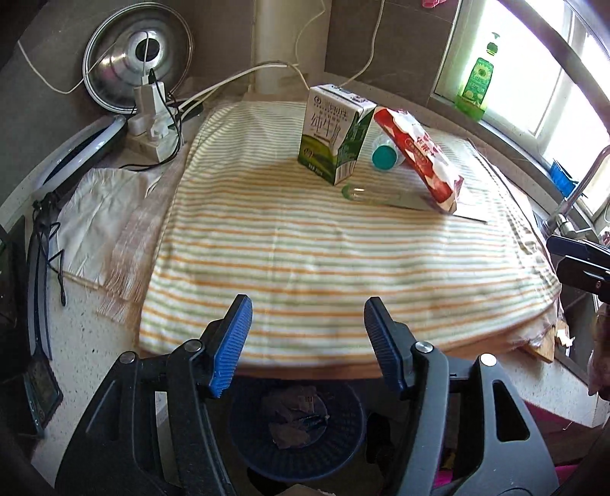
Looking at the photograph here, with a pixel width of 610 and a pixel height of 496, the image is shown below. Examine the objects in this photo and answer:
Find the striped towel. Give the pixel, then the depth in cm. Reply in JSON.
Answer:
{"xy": [324, 267], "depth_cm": 19.8}

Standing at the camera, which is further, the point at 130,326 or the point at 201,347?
the point at 130,326

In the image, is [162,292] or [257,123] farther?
[257,123]

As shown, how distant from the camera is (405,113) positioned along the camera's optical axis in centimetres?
25.4

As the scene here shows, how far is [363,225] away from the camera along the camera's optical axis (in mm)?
231

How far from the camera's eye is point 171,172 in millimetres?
260

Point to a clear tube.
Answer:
(366, 194)

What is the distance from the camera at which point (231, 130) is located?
0.319 m

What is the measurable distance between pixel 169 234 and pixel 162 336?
3.80 inches

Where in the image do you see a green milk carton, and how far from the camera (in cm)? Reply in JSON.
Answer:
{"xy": [336, 133], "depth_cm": 22.0}

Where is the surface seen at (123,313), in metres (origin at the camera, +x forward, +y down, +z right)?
(0.152, 0.063, -0.160)

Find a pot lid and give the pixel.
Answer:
[139, 53]

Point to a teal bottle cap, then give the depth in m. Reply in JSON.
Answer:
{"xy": [382, 156], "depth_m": 0.273}

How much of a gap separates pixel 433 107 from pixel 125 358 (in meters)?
0.687

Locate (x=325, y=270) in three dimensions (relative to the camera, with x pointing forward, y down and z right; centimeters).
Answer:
(19.7, 2.4, 1.6)

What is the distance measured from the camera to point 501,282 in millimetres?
192

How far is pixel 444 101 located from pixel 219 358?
692 millimetres

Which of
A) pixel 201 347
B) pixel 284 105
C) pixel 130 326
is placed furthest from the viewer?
pixel 284 105

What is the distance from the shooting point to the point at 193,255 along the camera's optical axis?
0.186 m

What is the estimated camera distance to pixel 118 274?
16.5 cm

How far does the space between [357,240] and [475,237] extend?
0.515 feet

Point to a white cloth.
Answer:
(98, 213)

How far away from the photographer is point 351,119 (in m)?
0.198
